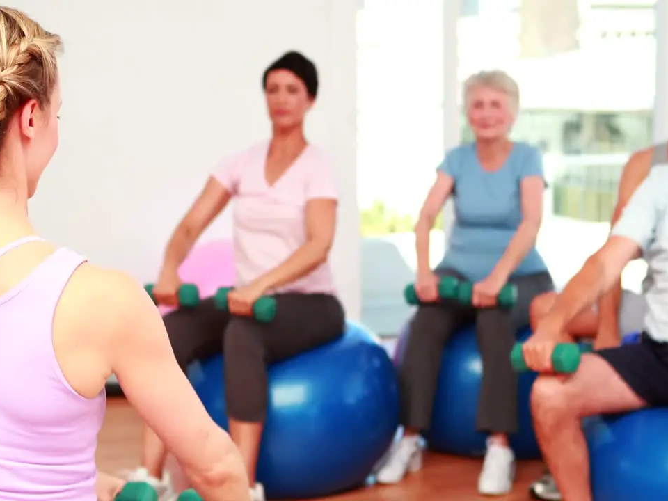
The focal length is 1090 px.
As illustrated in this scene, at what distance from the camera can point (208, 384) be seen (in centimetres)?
276

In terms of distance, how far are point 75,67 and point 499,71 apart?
1.60 meters

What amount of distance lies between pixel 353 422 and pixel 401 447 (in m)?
0.35

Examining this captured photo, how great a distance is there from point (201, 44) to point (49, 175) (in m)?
0.77

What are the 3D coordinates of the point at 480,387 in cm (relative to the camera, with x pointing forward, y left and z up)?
(298, -40, -37)

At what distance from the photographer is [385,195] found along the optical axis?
15.9ft

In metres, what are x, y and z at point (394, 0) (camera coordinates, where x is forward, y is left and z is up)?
(4.72, -0.26, 1.08)

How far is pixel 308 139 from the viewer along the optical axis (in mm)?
4363

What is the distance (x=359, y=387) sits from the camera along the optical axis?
2763 millimetres

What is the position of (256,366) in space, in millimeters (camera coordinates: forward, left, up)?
(2653, 189, -282)

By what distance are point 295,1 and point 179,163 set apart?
2.59 feet

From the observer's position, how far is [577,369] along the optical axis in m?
2.34

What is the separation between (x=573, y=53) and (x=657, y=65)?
0.42m

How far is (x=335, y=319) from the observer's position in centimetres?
289

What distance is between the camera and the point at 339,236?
439 centimetres

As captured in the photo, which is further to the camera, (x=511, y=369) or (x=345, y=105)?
(x=345, y=105)

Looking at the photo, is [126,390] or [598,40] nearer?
[126,390]

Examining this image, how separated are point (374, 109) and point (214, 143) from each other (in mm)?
877

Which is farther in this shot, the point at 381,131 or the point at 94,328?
the point at 381,131

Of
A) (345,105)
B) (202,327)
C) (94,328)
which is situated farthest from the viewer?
(345,105)

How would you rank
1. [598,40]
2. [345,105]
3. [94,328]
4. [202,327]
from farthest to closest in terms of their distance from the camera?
1. [598,40]
2. [345,105]
3. [202,327]
4. [94,328]

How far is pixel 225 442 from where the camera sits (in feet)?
3.53

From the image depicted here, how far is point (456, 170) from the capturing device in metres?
3.31
